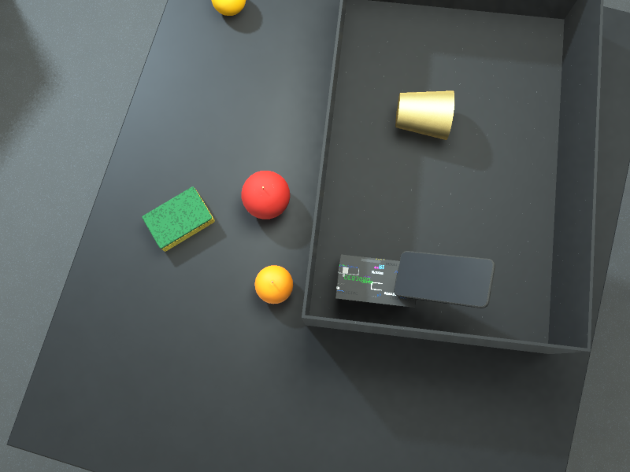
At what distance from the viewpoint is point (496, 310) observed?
3.562 feet

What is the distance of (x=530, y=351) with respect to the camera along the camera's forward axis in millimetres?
1059

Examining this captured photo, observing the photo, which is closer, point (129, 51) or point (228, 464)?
point (228, 464)

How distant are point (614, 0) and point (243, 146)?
1.686 m

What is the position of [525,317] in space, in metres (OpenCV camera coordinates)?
(0.346, 0.134, 1.083)

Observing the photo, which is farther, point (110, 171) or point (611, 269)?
point (611, 269)

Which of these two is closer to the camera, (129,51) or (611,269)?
(611,269)

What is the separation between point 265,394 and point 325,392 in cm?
9.7

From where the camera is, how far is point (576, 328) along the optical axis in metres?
0.955

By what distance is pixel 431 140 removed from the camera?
114.5 centimetres

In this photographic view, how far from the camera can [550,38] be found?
117.8cm

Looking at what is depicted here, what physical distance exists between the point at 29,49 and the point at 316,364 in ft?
5.652

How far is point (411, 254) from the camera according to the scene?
101.3 cm

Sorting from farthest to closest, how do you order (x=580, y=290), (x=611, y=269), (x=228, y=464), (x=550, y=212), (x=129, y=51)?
(x=129, y=51)
(x=611, y=269)
(x=550, y=212)
(x=228, y=464)
(x=580, y=290)

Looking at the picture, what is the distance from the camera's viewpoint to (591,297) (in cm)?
92.1

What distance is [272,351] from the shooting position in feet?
3.552

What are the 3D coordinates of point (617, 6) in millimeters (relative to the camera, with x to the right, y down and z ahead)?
(1018, -772, 2219)

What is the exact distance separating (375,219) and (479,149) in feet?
0.726

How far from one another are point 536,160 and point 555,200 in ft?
0.247

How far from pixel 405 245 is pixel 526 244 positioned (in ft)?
0.661

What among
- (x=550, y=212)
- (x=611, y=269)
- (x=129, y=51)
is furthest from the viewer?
(x=129, y=51)

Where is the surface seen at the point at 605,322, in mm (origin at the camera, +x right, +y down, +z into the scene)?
(887, 263, 2016)

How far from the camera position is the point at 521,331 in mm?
1078
